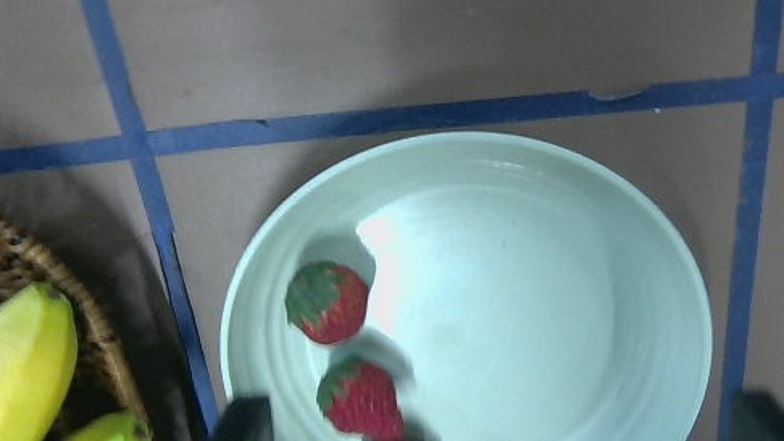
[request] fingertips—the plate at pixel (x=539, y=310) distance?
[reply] 157 millimetres
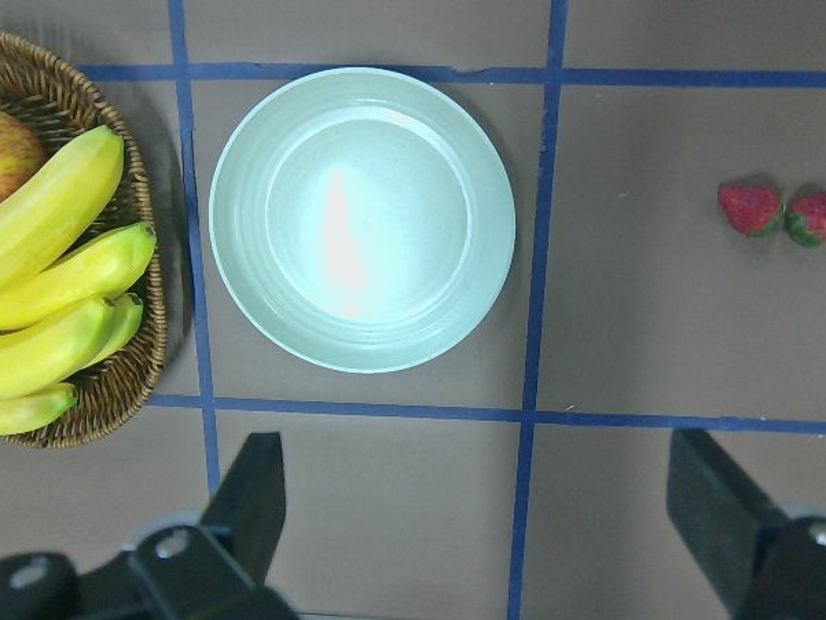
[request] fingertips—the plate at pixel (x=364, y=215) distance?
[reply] 288 millimetres
